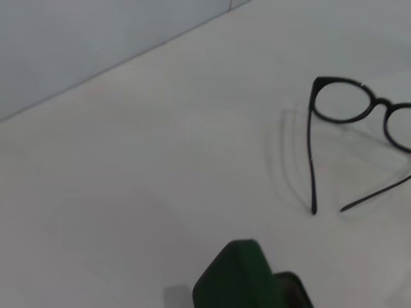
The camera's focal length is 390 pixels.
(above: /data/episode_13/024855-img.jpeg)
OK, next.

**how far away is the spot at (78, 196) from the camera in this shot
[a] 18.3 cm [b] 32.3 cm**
[b] 32.3 cm

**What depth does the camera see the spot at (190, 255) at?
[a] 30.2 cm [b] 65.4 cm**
[a] 30.2 cm

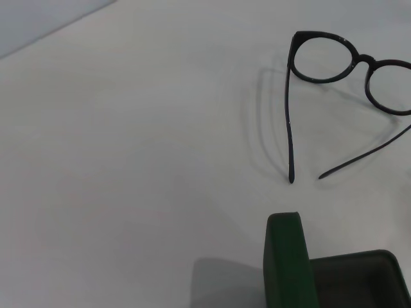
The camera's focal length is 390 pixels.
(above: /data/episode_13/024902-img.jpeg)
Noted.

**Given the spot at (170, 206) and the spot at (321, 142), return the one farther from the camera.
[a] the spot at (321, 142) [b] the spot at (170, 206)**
[a] the spot at (321, 142)

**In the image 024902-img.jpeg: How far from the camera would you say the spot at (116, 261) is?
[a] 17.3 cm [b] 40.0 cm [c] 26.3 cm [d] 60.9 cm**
[c] 26.3 cm

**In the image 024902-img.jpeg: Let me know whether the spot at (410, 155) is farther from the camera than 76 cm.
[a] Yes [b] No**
[b] No

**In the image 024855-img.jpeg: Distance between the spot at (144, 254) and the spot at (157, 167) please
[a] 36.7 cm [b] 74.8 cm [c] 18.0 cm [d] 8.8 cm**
[d] 8.8 cm

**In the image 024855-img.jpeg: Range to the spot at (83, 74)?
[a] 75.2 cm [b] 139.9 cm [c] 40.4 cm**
[c] 40.4 cm

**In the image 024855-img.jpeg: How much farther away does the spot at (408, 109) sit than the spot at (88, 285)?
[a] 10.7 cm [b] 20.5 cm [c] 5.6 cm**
[b] 20.5 cm

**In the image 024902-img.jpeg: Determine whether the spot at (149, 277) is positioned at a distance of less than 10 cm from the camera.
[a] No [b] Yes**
[a] No

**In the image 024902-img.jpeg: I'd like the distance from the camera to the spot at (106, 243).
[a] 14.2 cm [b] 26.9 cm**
[b] 26.9 cm

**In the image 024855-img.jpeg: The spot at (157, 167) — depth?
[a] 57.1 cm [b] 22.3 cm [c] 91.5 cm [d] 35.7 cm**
[d] 35.7 cm

